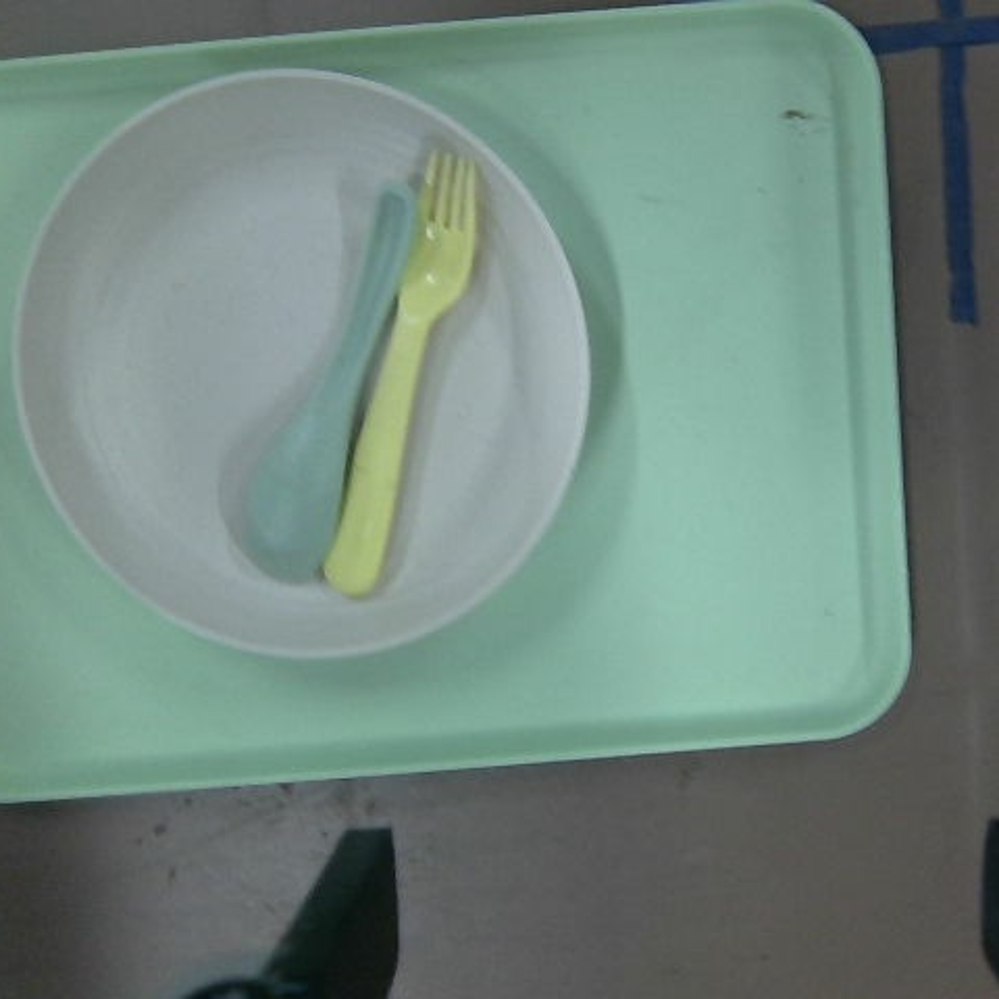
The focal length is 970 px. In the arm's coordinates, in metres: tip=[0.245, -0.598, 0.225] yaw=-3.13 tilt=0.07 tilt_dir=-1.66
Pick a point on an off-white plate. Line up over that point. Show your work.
Off-white plate: pixel (188, 282)
Where the gripper would land: (642, 627)
Gap right in the image ≈ -0.161 m
Gap up in the image ≈ 0.133 m
Image right, in the arm's axes = (cos(yaw), sin(yaw)) = (cos(-3.13), sin(-3.13)) = (-1.000, -0.012)
Image up, in the arm's axes = (-sin(yaw), cos(yaw)) = (0.012, -1.000)
Move = gap right × image right + gap up × image up = -0.161 × (-1.000, -0.012) + 0.133 × (0.012, -1.000) = (0.163, -0.131) m
Target = tip + move = (0.245, -0.598) + (0.163, -0.131) = (0.408, -0.729) m
Length of the move = √(0.163² + (-0.131)²) = 0.209 m
Lined up before the move (within 0.02 m)? 0.209 ≥ 0.02, so no
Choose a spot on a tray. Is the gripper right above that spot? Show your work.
Tray: pixel (712, 598)
Where the gripper would land: (642, 627)
Gap right in the image ≈ 0.028 m
Gap up in the image ≈ 0.010 m
Image right, in the arm's axes = (cos(yaw), sin(yaw)) = (cos(-3.13), sin(-3.13)) = (-1.000, -0.012)
Image up, in the arm's axes = (-sin(yaw), cos(yaw)) = (0.012, -1.000)
Move = gap right × image right + gap up × image up = 0.028 × (-1.000, -0.012) + 0.010 × (0.012, -1.000) = (-0.028, -0.010) m
Target = tip + move = (0.245, -0.598) + (-0.028, -0.010) = (0.217, -0.608) m
Length of the move = √((-0.028)² + (-0.010)²) = 0.030 m
Lined up (within 0.02 m)? 0.030 ≥ 0.02, so no
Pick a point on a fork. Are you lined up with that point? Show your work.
Fork: pixel (438, 269)
Where the gripper would land: (642, 627)
Gap right in the image ≈ -0.069 m
Gap up in the image ≈ 0.133 m
Image right, in the arm's axes = (cos(yaw), sin(yaw)) = (cos(-3.13), sin(-3.13)) = (-1.000, -0.012)
Image up, in the arm's axes = (-sin(yaw), cos(yaw)) = (0.012, -1.000)
Move = gap right × image right + gap up × image up = -0.069 × (-1.000, -0.012) + 0.133 × (0.012, -1.000) = (0.071, -0.132) m
Target = tip + move = (0.245, -0.598) + (0.071, -0.132) = (0.316, -0.730) m
Length of the move = √(0.071² + (-0.132)²) = 0.150 m
Lined up (within 0.02 m)? 0.150 ≥ 0.02, so no
